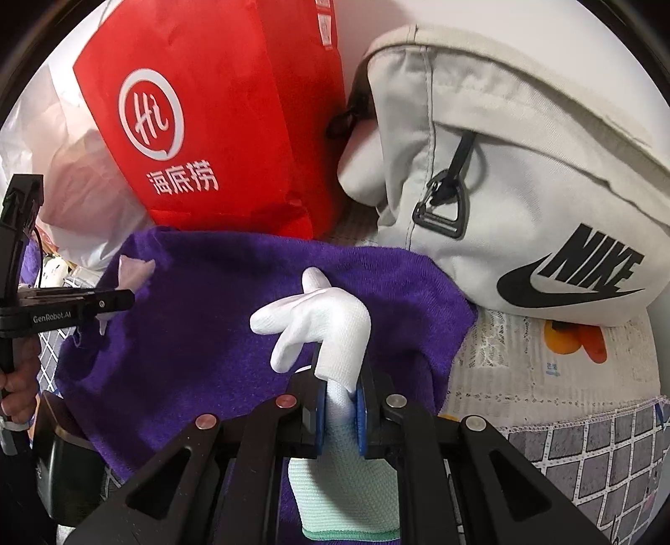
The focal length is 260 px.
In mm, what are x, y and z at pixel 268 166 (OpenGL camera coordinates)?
(-47, 77, -150)

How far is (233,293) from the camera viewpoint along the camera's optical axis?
0.20m

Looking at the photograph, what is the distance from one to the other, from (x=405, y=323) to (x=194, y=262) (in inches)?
7.81

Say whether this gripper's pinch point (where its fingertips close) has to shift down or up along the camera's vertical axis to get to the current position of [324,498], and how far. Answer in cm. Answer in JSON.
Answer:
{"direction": "down", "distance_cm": 4.5}

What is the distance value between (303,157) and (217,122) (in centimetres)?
6.4

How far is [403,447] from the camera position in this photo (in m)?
0.06

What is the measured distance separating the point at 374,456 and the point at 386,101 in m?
0.17

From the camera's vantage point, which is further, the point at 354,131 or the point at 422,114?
the point at 354,131

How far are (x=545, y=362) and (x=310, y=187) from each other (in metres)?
0.22

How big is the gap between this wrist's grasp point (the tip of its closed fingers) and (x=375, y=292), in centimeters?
5.5

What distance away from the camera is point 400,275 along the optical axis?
0.524ft

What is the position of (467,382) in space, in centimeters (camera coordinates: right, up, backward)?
(8.5, -6.5, -14.9)

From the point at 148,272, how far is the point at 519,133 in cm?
31.4

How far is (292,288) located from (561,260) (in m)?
0.19

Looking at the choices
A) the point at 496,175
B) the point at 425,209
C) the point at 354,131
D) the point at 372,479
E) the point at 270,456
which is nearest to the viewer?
the point at 270,456

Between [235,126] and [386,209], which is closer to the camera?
[235,126]

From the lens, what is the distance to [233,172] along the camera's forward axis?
158mm

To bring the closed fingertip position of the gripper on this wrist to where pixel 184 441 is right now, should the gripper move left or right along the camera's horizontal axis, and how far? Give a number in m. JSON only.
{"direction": "left", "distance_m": 0.046}

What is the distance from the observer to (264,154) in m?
0.14

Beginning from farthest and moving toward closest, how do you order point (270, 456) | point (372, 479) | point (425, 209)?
point (425, 209), point (372, 479), point (270, 456)

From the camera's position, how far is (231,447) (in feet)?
0.21

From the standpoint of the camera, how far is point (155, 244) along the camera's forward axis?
0.22m

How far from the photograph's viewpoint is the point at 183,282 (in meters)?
0.22

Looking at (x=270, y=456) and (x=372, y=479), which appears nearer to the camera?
(x=270, y=456)

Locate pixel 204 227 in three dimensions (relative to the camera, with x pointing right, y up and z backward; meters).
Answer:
(-0.129, 0.055, -0.215)

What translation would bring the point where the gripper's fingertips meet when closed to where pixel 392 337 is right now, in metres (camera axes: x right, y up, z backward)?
(0.029, 0.006, -0.019)

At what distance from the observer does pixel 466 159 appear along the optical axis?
11.6cm
